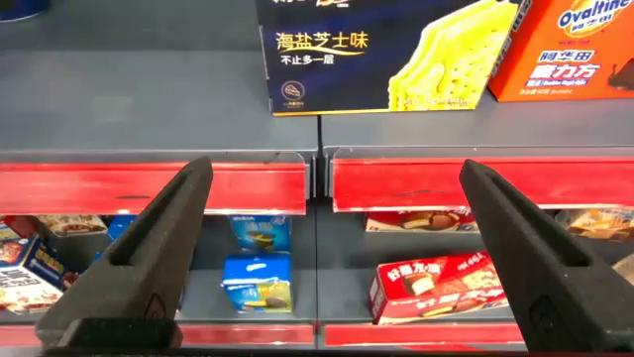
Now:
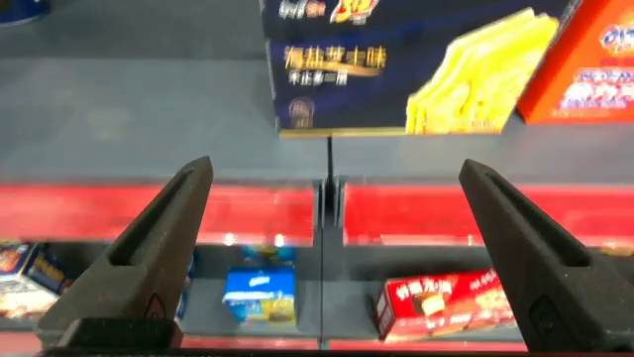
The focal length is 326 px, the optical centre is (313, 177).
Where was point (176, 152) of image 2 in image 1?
[178, 132]
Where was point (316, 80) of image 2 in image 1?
[306, 60]
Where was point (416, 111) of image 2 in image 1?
[397, 90]
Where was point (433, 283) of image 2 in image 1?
[423, 264]
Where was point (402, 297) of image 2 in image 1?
[393, 279]
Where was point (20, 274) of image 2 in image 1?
[21, 265]
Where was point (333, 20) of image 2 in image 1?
[319, 4]
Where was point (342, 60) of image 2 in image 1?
[328, 45]
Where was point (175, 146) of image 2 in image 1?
[176, 127]
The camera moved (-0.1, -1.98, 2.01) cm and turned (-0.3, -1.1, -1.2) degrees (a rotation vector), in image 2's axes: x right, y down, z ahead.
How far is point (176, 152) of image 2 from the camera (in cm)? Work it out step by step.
Match in image 1: (178, 132)
Lens distortion: small
With the camera's turn undone = (178, 132) rotated by (0.3, 1.1, 1.2) degrees = (186, 128)
Disparity in y = 128 - 152 = -24 px
Pixels from centre = 128 - 177 = -49 px
Depth = (focal length · move down - pixels from centre · move ahead) / disparity = (326 · (-1.98) - (-49) · 2.01) / (-24) = (-645.48 - (-98.49)) / (-24) = -546.99 / (-24) = 22.8 cm
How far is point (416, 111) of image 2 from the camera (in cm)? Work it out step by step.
Match in image 1: (397, 90)
Lens distortion: small
With the camera's turn undone = (397, 90) rotated by (0.3, 1.1, 1.2) degrees = (406, 90)
Disparity in y = 90 - 111 = -21 px
Pixels from centre = 90 - 177 = -87 px
Depth = (focal length · move down - pixels from centre · move ahead) / disparity = (326 · (-1.98) - (-87) · 2.01) / (-21) = (-645.48 - (-174.87)) / (-21) = -470.61 / (-21) = 22.4 cm
